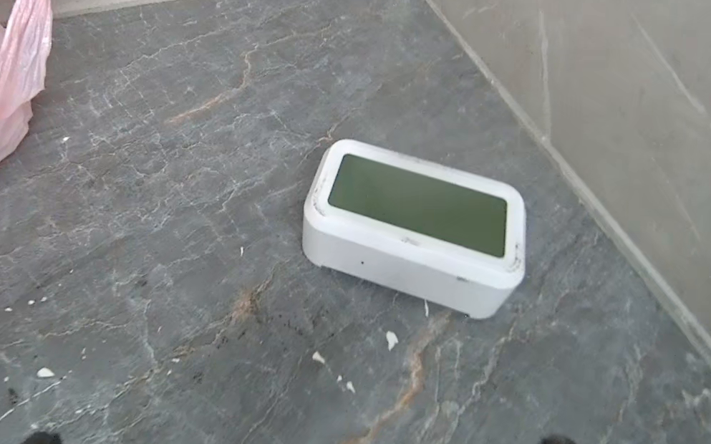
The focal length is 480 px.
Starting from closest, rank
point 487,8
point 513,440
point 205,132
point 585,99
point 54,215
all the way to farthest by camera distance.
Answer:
point 513,440 → point 54,215 → point 205,132 → point 585,99 → point 487,8

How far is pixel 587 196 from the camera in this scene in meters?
0.464

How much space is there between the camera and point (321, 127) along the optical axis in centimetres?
40.1

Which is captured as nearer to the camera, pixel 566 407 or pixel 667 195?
pixel 566 407

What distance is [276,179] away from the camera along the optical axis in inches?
14.42

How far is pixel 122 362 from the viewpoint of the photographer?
0.281m

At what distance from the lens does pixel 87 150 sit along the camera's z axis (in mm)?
358

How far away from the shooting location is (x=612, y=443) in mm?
301

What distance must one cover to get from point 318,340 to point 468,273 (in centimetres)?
9.9

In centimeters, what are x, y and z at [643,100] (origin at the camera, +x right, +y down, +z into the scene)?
(21.9, -9.0, 39.5)

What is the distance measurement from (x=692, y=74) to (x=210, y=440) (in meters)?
0.389

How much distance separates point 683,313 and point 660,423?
0.131 metres

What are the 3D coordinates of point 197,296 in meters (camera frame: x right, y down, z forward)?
(-0.105, 0.045, 0.309)

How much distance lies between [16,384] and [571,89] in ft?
1.557

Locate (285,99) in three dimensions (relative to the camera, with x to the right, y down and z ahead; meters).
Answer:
(-0.065, -0.102, 0.413)

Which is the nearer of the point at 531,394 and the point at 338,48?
the point at 531,394

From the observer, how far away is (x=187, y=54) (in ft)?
1.402

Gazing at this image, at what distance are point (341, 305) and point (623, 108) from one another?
0.917ft

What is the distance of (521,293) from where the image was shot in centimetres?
34.3

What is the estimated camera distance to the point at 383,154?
33.1cm

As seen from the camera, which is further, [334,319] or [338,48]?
[338,48]

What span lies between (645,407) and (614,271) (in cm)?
8.5

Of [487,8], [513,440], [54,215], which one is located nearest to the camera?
[513,440]
